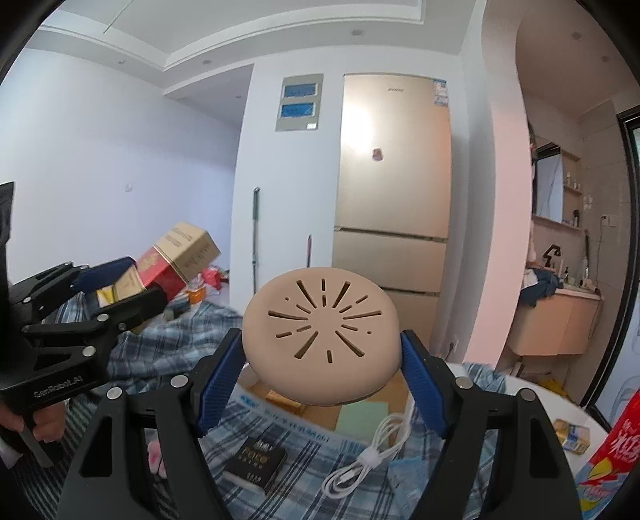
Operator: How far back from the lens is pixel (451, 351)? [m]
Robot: Around 1.342m
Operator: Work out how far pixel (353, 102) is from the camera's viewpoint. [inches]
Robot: Around 39.0in
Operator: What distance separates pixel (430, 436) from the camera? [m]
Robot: Around 0.250m
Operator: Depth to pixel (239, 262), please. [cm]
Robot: Around 189.2cm
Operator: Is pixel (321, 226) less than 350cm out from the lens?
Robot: Yes
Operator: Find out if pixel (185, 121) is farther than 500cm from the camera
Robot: No
